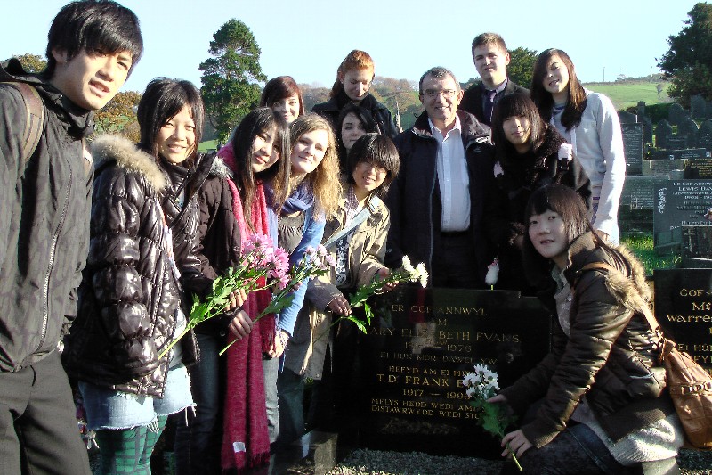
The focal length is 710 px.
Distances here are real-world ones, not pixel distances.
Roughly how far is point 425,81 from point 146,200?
2798 mm

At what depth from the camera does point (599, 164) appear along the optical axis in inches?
198

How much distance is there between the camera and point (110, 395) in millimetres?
2520

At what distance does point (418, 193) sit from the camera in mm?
4887

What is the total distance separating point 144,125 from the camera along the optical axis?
307 cm

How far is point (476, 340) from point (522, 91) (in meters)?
1.99

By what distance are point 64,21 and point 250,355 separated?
2.04m

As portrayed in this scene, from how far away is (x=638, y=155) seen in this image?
55.2 feet

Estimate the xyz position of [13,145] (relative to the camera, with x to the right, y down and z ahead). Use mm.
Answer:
(-873, -234, 1812)

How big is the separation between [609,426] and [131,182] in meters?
2.48

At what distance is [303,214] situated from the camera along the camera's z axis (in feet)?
14.0

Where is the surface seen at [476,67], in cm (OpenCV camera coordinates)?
(95, -135, 562)

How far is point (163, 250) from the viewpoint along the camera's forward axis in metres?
2.69

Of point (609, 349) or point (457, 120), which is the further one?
point (457, 120)

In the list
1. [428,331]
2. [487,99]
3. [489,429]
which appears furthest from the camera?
[487,99]

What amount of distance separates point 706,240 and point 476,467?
4.48 meters

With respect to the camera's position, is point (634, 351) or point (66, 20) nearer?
point (66, 20)

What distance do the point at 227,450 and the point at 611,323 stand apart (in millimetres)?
2053

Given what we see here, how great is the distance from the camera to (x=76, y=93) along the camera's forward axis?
7.16 ft

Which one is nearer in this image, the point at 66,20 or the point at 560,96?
the point at 66,20

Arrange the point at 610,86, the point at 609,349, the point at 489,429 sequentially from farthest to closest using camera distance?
the point at 610,86 > the point at 489,429 > the point at 609,349

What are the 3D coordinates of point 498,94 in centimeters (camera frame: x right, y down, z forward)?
(112, -112, 555)

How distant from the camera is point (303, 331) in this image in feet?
14.8
